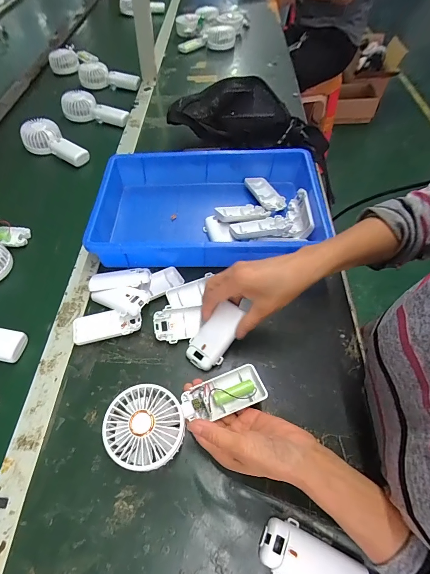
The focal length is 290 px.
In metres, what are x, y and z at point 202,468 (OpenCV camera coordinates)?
(-0.015, 0.203, 0.303)

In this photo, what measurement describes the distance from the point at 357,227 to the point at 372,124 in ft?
8.43

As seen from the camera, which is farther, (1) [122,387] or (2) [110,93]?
(2) [110,93]

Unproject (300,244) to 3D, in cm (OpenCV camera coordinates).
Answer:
(11.6, -5.4, 44.0)

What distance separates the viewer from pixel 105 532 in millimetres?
263

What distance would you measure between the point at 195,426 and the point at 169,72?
1.12 metres

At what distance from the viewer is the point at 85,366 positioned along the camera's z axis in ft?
1.23

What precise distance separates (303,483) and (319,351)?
190mm

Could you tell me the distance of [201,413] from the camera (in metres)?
0.32

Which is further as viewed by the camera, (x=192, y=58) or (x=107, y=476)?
(x=192, y=58)

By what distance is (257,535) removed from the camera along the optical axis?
0.888 feet

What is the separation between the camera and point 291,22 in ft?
5.76

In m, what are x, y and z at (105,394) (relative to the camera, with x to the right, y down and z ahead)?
(-0.142, 0.141, 0.352)

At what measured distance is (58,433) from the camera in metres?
0.32

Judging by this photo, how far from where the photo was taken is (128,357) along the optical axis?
0.39 meters

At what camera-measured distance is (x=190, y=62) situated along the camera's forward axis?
43.17 inches

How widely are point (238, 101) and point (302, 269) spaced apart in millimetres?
558

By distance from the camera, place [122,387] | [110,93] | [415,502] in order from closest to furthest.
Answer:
1. [415,502]
2. [122,387]
3. [110,93]

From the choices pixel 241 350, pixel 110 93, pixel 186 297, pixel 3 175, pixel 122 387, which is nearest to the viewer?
pixel 122 387

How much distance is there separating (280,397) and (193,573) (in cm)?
20.1

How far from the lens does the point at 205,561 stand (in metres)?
0.25

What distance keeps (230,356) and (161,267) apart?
0.19m

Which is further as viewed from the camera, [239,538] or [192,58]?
[192,58]
